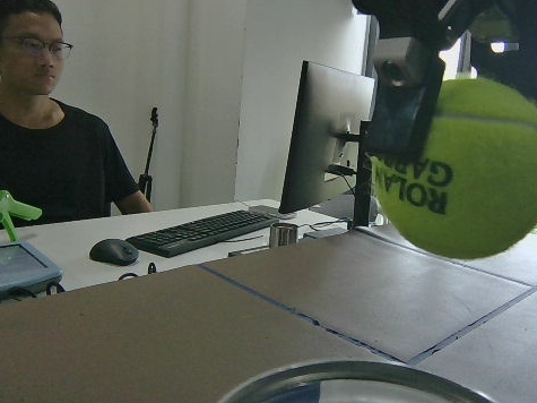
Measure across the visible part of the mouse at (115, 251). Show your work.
True size ≈ 9.4 cm
Opposite edges: (91, 247), (137, 255)
Size in pixels = √((137 − 91)² + (255 − 247)²) = 47 px
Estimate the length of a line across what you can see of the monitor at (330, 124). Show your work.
True size ≈ 31.2 cm
Opposite edges: (317, 204), (339, 71)
Size in pixels = √((339 − 317)² + (204 − 71)²) = 135 px
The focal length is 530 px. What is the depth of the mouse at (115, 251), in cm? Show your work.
Depth = focal length × true size / size in pixels = 530 × 9.4 / 47 = 106.0 cm
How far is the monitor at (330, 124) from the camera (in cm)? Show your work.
Depth = focal length × true size / size in pixels = 530 × 31.2 / 135 = 122.5 cm
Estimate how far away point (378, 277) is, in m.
0.860
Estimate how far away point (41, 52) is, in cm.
136.2
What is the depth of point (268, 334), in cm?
62.1
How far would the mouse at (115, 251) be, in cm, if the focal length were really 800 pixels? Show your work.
Depth = focal length × true size / size in pixels = 800 × 9.4 / 47 = 160.0 cm
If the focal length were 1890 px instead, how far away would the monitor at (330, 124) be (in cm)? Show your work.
Depth = focal length × true size / size in pixels = 1890 × 31.2 / 135 = 436.8 cm
